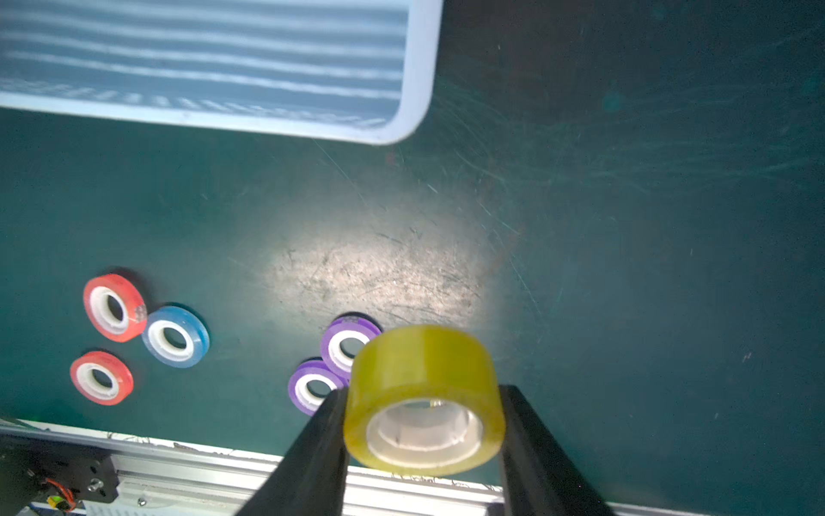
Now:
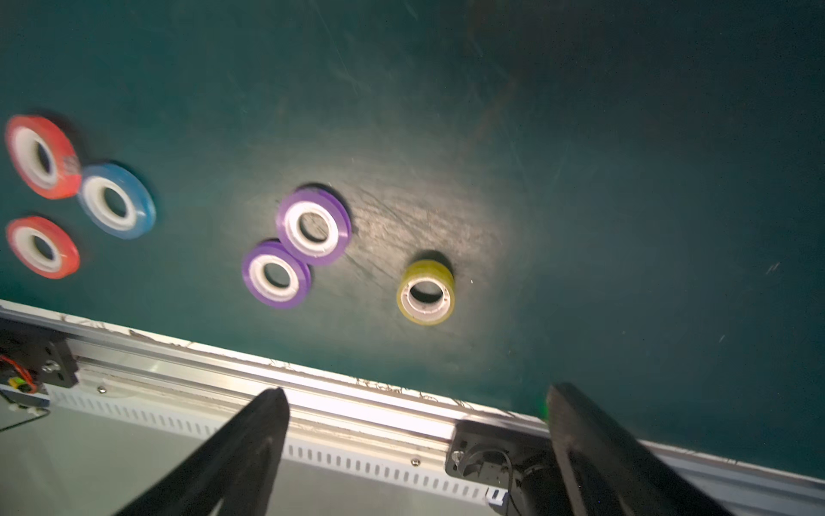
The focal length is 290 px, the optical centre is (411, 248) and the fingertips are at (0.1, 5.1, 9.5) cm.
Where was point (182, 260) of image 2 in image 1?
[231, 381]
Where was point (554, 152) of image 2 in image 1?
[555, 279]
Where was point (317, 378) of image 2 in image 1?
[354, 474]
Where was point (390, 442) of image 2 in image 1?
out of view
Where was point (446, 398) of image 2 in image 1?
[477, 484]
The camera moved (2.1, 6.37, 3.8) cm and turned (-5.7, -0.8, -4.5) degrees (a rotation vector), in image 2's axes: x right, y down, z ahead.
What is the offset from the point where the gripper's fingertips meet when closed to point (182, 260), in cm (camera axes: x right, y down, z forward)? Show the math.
In image 1: (231, 381)
Lens distortion: small, but non-square pixels can throw off triangulation
Estimated depth ≈ 24.2 cm
Right of the camera = (x − centre x) × depth / focal length = (182 − 411) × 24.2 / 290 = -19.1 cm
Down from the camera = (y − centre y) × depth / focal length = (260 − 248) × 24.2 / 290 = 1.0 cm
Offset = (right, down, depth) − fingertips = (-19.1, 1.0, 24.2) − (0.1, 5.1, 9.5) = (-19.2, -4.1, 14.7) cm
Between the fingers? no
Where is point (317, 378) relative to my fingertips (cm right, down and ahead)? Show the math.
In image 1: (354, 474)
Lens distortion: small, but non-square pixels can throw off triangulation
Estimated depth ≈ 27.8 cm
Right of the camera ≈ -9.0 cm
Down from the camera ≈ 11.6 cm
Offset = (right, down, depth) − fingertips = (-9.0, 11.6, 27.8) − (0.1, 5.1, 9.5) = (-9.1, 6.5, 18.3) cm
Between the fingers? no
